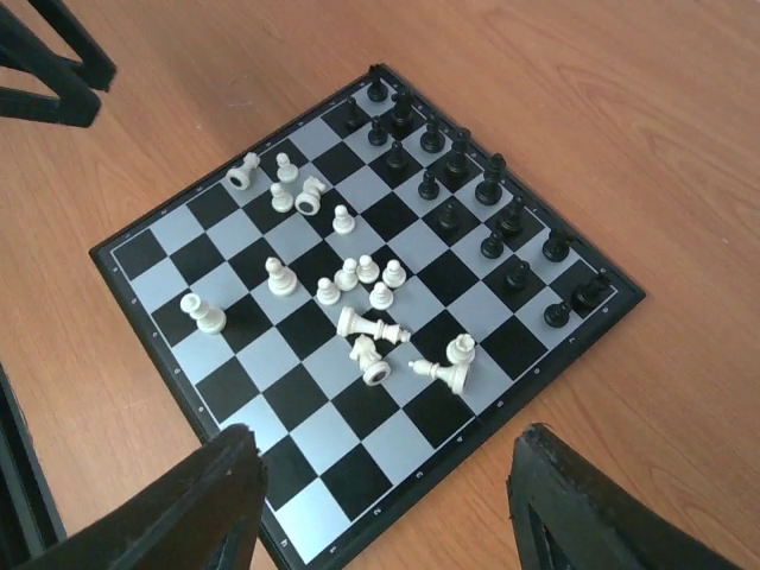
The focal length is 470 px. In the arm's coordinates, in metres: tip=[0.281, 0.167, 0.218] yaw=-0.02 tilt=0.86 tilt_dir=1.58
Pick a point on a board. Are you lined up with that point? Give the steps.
Board: at (354, 451)
Spot straight below the gripper: (401, 471)
Gap right in the image ≈ -0.027 m
Gap up in the image ≈ 0.010 m
Image right, in the arm's axes = (cos(yaw), sin(yaw)) = (cos(-0.02), sin(-0.02)) = (1.000, -0.020)
Image up, in the arm's axes = (-sin(yaw), cos(yaw)) = (0.020, 1.000)
Move = gap right * image right + gap up * image up = -0.027 * (1.000, -0.020) + 0.010 * (0.020, 1.000) = (-0.027, 0.011) m
Goal = tip + move = (0.281, 0.167) + (-0.027, 0.011) = (0.254, 0.178) m
Length of the move = sqrt((-0.027)^2 + 0.011^2) = 0.029 m
Lined up (within 0.02 m)? 0.029 >= 0.02, so no
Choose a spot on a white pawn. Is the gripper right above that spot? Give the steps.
White pawn: at (283, 282)
Spot straight below the gripper: (401, 471)
Gap right in the image ≈ -0.077 m
Gap up in the image ≈ 0.116 m
Image right, in the arm's axes = (cos(yaw), sin(yaw)) = (cos(-0.02), sin(-0.02)) = (1.000, -0.020)
Image up, in the arm's axes = (-sin(yaw), cos(yaw)) = (0.020, 1.000)
Move = gap right * image right + gap up * image up = -0.077 * (1.000, -0.020) + 0.116 * (0.020, 1.000) = (-0.075, 0.118) m
Goal = tip + move = (0.281, 0.167) + (-0.075, 0.118) = (0.206, 0.285) m
Length of the move = sqrt((-0.075)^2 + 0.118^2) = 0.140 m
Lined up (within 0.02 m)? 0.140 >= 0.02, so no
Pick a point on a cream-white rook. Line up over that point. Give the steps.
Cream-white rook: at (209, 317)
Spot straight below the gripper: (401, 471)
Gap right in the image ≈ -0.123 m
Gap up in the image ≈ 0.092 m
Image right, in the arm's axes = (cos(yaw), sin(yaw)) = (cos(-0.02), sin(-0.02)) = (1.000, -0.020)
Image up, in the arm's axes = (-sin(yaw), cos(yaw)) = (0.020, 1.000)
Move = gap right * image right + gap up * image up = -0.123 * (1.000, -0.020) + 0.092 * (0.020, 1.000) = (-0.121, 0.094) m
Goal = tip + move = (0.281, 0.167) + (-0.121, 0.094) = (0.160, 0.261) m
Length of the move = sqrt((-0.121)^2 + 0.094^2) = 0.153 m
Lined up already (within 0.02 m)? 0.153 >= 0.02, so no
